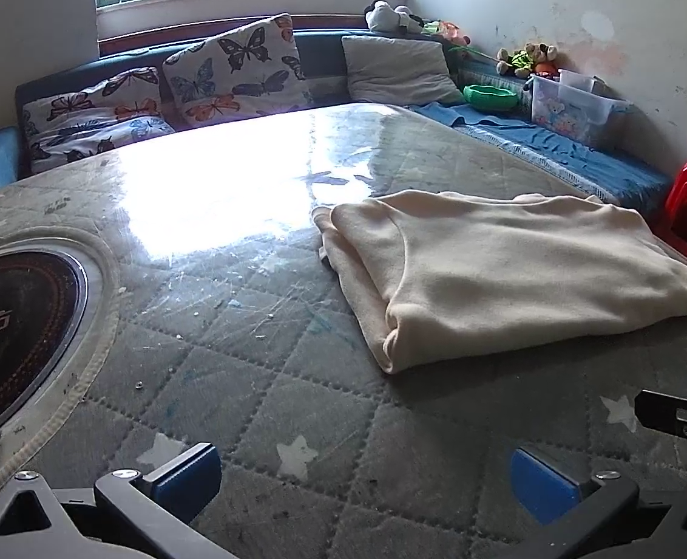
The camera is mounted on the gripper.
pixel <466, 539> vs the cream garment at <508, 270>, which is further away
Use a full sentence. Of the two, pixel <466, 539> and the cream garment at <508, 270>, the farther is the cream garment at <508, 270>.
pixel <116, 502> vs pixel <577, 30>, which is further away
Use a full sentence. Of the two, pixel <116, 502> and pixel <577, 30>, the farther is pixel <577, 30>.
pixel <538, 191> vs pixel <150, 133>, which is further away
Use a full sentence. Of the two, pixel <538, 191> and pixel <150, 133>, the farther is pixel <150, 133>.
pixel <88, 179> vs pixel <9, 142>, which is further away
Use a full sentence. Of the two, pixel <88, 179> and pixel <9, 142>, the farther is pixel <9, 142>.
